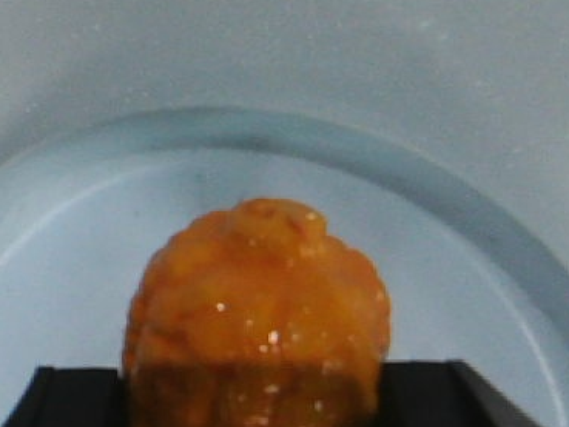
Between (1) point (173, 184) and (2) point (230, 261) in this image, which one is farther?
(1) point (173, 184)

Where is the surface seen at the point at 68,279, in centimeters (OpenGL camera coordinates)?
(-5.4, -1.7, -18.8)

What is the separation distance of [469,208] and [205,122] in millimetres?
62

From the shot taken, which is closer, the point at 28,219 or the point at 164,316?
the point at 164,316

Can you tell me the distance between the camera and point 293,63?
0.171 metres

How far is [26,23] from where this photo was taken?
17.7cm

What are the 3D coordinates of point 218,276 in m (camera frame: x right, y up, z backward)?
(-0.009, -0.009, -0.105)

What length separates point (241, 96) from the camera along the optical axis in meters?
0.174

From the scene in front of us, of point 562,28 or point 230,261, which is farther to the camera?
point 562,28

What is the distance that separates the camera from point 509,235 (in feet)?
0.563

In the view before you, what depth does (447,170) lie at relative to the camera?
171 mm

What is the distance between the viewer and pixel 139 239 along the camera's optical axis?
0.182 metres

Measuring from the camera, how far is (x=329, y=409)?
0.346ft

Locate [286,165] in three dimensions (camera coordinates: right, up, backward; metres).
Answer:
(0.000, 0.011, -0.174)

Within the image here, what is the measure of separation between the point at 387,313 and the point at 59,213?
0.097 meters

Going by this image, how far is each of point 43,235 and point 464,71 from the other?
106 millimetres

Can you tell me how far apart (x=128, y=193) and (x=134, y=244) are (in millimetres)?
13

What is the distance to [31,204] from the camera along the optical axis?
0.184m

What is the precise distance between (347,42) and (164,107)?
45 mm

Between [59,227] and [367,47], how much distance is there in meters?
0.085

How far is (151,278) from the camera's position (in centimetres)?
11.1
